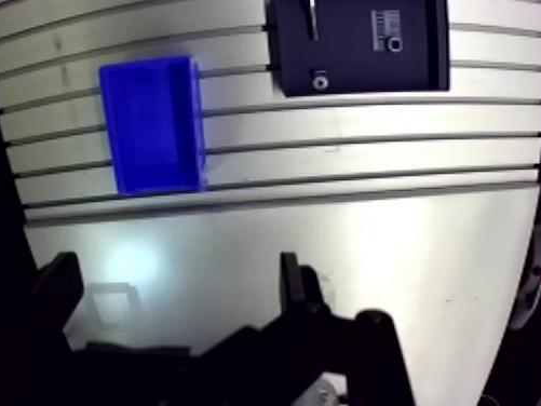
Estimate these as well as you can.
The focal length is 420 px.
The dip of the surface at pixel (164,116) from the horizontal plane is 2°.
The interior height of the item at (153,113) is 7.2cm.
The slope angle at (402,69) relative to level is 2°.
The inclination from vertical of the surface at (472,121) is 90°.
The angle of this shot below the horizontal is 68°.
